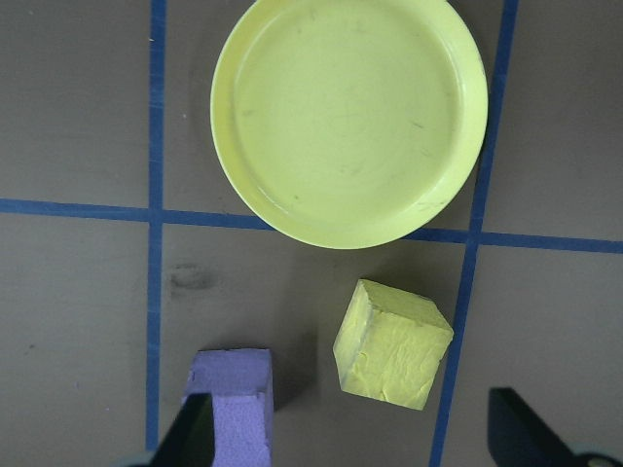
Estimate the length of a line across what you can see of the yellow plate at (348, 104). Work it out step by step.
Actual span ≈ 18.5 cm
Edge pixels: (211, 124), (485, 124)
Span in pixels = 485 - 211 = 274 px
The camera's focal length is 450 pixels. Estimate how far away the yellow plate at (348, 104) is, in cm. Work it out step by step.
Depth = focal length × actual span / span in pixels = 450 × 18.5 / 274 = 30.4 cm
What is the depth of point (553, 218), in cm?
34.0
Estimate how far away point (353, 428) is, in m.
0.372
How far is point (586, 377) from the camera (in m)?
0.371
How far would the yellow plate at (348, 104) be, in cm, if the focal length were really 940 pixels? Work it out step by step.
Depth = focal length × actual span / span in pixels = 940 × 18.5 / 274 = 63.5 cm
